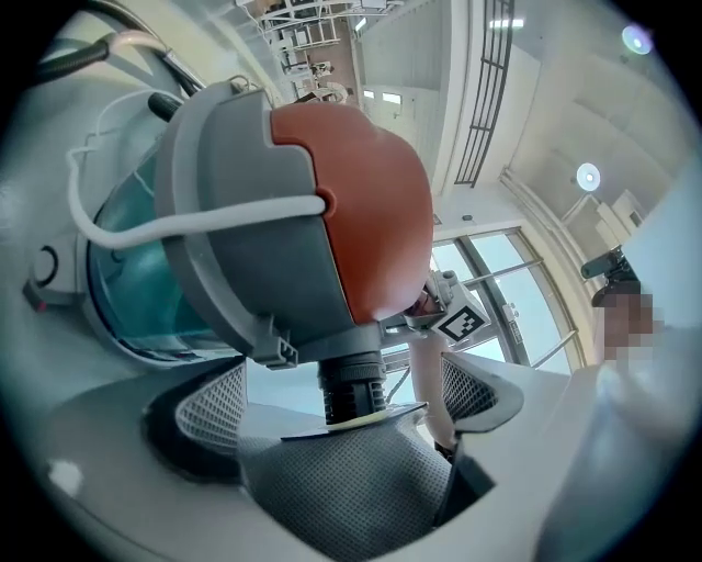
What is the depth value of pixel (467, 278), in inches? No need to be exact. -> 101 in
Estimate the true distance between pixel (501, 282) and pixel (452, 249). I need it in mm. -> 1116 mm
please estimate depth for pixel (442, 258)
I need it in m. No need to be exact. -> 2.80 m
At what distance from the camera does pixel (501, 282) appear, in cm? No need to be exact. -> 239 cm
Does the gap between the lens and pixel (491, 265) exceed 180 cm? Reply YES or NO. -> YES
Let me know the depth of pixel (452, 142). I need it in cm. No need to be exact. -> 208 cm
